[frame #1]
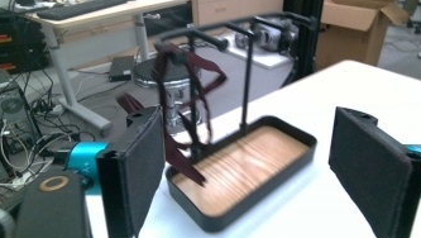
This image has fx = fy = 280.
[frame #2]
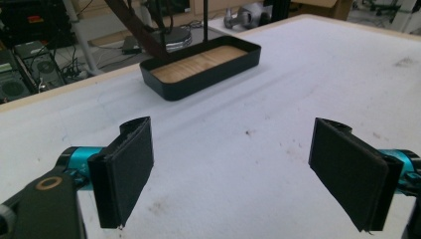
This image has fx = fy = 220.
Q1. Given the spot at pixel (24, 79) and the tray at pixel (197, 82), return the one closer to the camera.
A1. the tray at pixel (197, 82)

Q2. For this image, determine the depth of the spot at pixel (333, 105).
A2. 1 ft

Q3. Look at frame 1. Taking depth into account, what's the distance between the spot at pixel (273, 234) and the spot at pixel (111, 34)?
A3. 6 ft

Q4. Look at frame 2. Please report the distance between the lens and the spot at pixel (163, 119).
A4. 1 ft

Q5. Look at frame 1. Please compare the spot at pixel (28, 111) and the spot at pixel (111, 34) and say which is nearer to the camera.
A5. the spot at pixel (28, 111)

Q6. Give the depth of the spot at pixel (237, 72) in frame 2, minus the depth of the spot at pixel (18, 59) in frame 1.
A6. -6 ft

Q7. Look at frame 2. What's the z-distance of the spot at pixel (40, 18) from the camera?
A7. 7 ft

